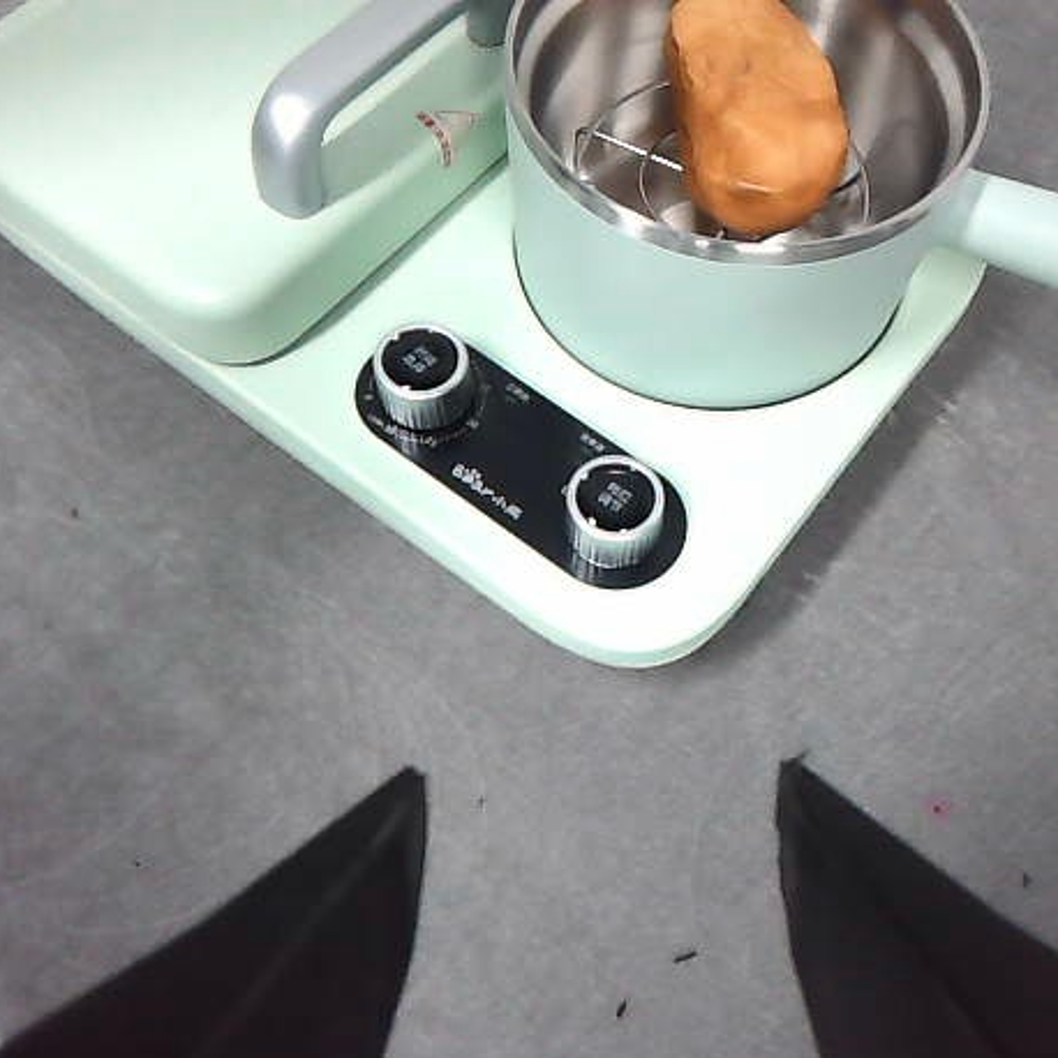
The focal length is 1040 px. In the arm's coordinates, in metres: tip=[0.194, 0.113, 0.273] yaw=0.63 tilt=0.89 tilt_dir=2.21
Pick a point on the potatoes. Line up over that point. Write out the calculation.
Potatoes: pixel (758, 109)
Going straight down, the gripper lands at: (594, 1023)
Error right in the image ≈ 0.049 m
Error up in the image ≈ 0.254 m
Image right, in the arm's axes = (cos(yaw), sin(yaw)) = (cos(0.63), sin(0.63)) = (0.808, 0.589)
Image up, in the arm's axes = (-sin(yaw), cos(yaw)) = (-0.589, 0.808)
Move = error right × image right + error up × image up = 0.049 × (0.808, 0.589) + 0.254 × (-0.589, 0.808) = (-0.110, 0.234) m
Goal = tip + move = (0.194, 0.113) + (-0.110, 0.234) = (0.084, 0.347) m
Distance to move = √((-0.110)² + 0.234²) = 0.259 m
Already lined up (within 0.02 m)? 0.259 ≥ 0.02, so no
